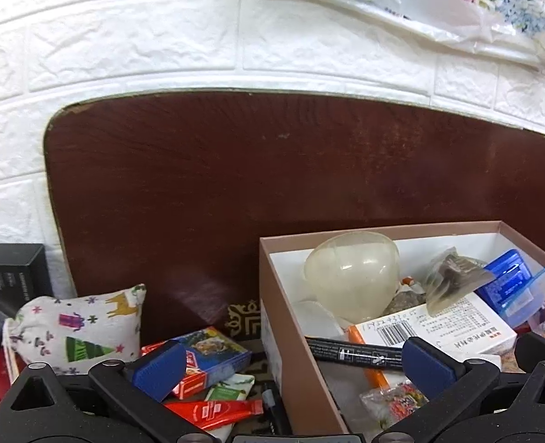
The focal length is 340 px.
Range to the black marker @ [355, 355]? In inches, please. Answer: about 7.8 in
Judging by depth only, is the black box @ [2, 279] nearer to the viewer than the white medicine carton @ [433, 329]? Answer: no
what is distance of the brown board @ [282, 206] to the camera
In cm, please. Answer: about 30.5 cm
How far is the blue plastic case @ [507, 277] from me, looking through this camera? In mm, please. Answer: about 231 mm
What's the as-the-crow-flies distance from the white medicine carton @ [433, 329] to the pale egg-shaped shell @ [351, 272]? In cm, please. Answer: about 7.6 cm
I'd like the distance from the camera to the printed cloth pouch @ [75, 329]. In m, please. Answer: about 0.242 m
